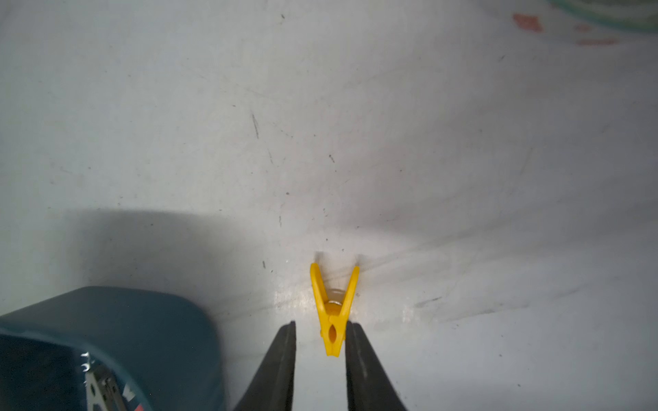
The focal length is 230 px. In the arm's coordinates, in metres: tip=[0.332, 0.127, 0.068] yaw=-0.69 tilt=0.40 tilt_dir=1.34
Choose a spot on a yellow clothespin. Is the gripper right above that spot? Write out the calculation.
Yellow clothespin: at (333, 309)
Where the gripper would land: (338, 281)
Offset right in the picture ~ -0.001 m
Offset up in the picture ~ -0.014 m
Picture right, in the arm's axes = (cos(yaw), sin(yaw)) = (cos(-0.69), sin(-0.69)) = (0.771, -0.637)
Picture up, in the arm's axes = (-sin(yaw), cos(yaw)) = (0.637, 0.771)
Move = offset right * picture right + offset up * picture up = -0.001 * (0.771, -0.637) + (-0.014) * (0.637, 0.771) = (-0.010, -0.010) m
Target = tip + move = (0.332, 0.127) + (-0.010, -0.010) = (0.322, 0.117) m
Distance to move = sqrt((-0.010)**2 + (-0.010)**2) = 0.014 m
Lined up (within 0.02 m)? 0.014 < 0.02, so yes
